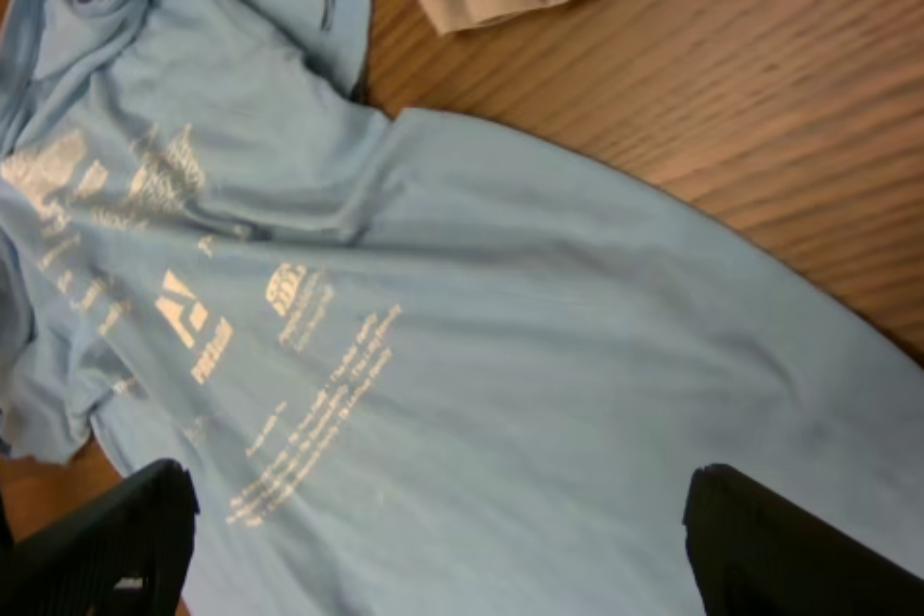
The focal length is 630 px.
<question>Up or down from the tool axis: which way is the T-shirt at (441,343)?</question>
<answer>down</answer>
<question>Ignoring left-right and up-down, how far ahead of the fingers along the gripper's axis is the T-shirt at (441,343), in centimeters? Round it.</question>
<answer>19 cm</answer>
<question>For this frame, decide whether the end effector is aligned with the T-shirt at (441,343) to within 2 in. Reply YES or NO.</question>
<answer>NO</answer>
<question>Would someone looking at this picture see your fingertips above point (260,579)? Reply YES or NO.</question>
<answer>YES</answer>
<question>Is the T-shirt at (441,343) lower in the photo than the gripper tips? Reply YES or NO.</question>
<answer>NO</answer>
